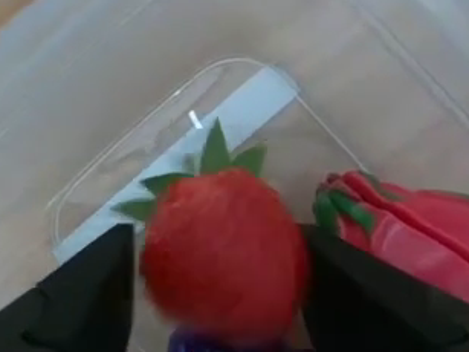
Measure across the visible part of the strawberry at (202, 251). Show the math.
True size ≈ 2.8 cm
Edge pixels: (144, 278), (288, 212)
Size in the image = √((288 − 144)² + (278 − 212)²) = 158 px
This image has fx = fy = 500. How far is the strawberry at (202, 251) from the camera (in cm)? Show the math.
Depth = focal length × true size / size in the image = 500 × 2.8 / 158 = 8.9 cm
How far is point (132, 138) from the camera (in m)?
0.14
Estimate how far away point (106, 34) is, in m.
0.14
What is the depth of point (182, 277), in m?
0.08
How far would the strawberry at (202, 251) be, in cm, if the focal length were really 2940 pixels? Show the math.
Depth = focal length × true size / size in the image = 2940 × 2.8 / 158 = 52.1 cm
